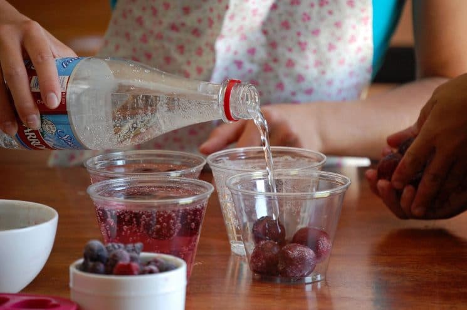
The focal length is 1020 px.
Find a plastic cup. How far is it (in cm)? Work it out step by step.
Pixel: (152, 213)
Opposite edges: (93, 201), (201, 222)
Apparent size = √((201 − 93)² + (222 − 201)²) = 110 px
Physical size ≈ 8.1 cm
Distance = focal length × physical size ÷ apparent size = 1020 × 8.1 ÷ 110 = 75.1 cm
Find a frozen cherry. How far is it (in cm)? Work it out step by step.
Pixel: (296, 260)
Opposite edges: (278, 262), (315, 258)
Apparent size = √((315 − 278)² + (262 − 258)²) = 37 px
Physical size ≈ 2.8 cm
Distance = focal length × physical size ÷ apparent size = 1020 × 2.8 ÷ 37 = 77.2 cm
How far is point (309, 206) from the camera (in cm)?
77.3
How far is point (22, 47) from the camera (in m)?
0.838
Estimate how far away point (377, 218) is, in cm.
97.1
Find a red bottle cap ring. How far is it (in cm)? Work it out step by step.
Pixel: (228, 99)
Opposite edges: (227, 119), (230, 79)
Apparent size = √((230 − 227)² + (119 − 79)²) = 40 px
Physical size ≈ 3.2 cm
Distance = focal length × physical size ÷ apparent size = 1020 × 3.2 ÷ 40 = 81.6 cm
